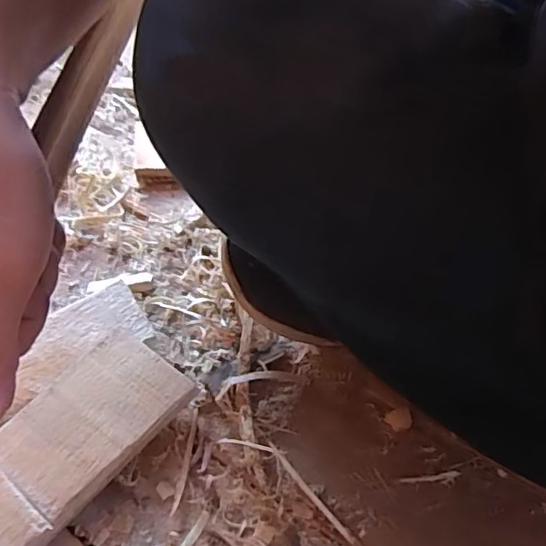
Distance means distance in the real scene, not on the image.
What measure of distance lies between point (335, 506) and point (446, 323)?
4.60 inches

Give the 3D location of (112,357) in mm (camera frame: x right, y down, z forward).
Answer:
(-88, 47, 308)

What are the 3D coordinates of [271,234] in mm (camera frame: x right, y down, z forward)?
(0, -16, 266)

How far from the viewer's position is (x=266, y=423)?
0.305m

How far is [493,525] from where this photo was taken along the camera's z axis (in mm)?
266

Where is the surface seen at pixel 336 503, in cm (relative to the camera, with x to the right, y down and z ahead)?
(3.3, 11.7, 27.2)

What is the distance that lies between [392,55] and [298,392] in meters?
0.178

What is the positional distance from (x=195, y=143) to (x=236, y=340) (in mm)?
123

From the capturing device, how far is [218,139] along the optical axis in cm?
26.9

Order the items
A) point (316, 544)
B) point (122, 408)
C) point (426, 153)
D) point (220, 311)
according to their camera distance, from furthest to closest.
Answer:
point (220, 311)
point (122, 408)
point (316, 544)
point (426, 153)

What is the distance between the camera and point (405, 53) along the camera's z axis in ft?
0.773

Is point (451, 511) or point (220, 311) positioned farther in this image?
point (220, 311)

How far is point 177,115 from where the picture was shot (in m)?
0.271

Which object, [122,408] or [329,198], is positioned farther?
[122,408]

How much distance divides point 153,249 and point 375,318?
21.3cm

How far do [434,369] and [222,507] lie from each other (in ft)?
0.436

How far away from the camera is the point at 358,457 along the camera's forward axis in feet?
0.949

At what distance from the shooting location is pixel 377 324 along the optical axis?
238mm

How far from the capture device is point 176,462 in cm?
29.3

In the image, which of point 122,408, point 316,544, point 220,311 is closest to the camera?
point 316,544

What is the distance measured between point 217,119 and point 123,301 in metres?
0.131

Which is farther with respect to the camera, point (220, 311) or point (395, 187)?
point (220, 311)

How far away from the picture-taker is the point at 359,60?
0.245m
